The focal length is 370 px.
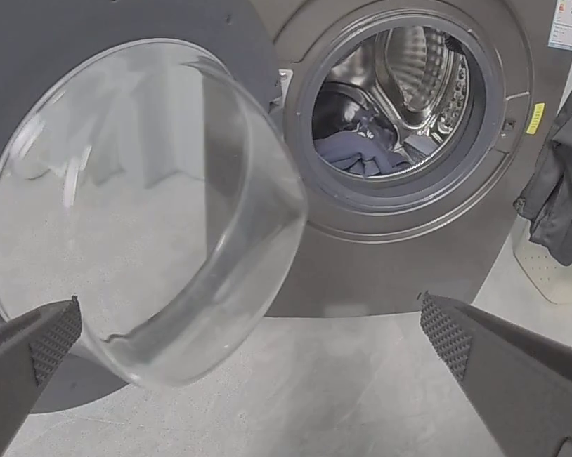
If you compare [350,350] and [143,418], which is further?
[350,350]

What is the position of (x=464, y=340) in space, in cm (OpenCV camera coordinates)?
(4.7, 3.1, 9.5)

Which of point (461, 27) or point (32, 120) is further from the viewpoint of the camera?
point (461, 27)

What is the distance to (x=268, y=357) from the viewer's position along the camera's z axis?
719 millimetres

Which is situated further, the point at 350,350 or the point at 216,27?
the point at 350,350

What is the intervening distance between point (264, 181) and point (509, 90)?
424mm

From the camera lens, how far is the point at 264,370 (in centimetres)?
69.7

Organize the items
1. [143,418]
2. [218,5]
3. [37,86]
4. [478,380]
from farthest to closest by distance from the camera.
1. [143,418]
2. [218,5]
3. [37,86]
4. [478,380]

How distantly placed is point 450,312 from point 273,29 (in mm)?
411

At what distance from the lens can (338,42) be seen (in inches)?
16.77

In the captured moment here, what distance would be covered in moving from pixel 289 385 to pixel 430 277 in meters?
0.339

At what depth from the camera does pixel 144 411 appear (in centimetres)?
59.8

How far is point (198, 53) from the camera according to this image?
271 millimetres

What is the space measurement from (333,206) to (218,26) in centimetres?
37.7

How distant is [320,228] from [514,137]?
1.185 ft

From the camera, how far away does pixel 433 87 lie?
0.787 metres

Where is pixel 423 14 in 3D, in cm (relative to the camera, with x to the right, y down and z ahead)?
(19.0, -26.8, 40.9)

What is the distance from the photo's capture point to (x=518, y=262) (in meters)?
0.958

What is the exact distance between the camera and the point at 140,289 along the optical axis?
34.4 cm

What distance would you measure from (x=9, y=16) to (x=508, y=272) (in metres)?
1.116

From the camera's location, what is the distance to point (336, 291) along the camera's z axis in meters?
0.733

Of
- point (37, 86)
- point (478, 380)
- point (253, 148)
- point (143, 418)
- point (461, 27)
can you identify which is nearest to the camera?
point (478, 380)

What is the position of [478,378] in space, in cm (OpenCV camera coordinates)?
(4.8, 3.9, 8.8)
